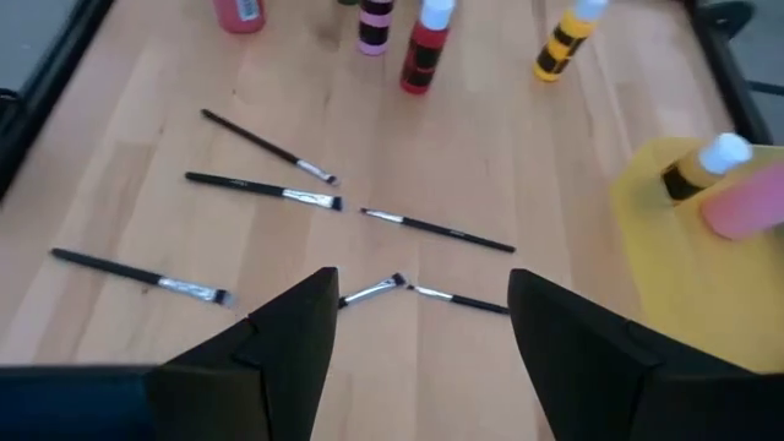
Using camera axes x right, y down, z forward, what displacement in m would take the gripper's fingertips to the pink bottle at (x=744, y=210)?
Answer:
(0.319, -0.025, 0.257)
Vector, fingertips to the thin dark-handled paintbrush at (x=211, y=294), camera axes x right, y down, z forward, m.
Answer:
(-0.143, 0.039, 0.185)
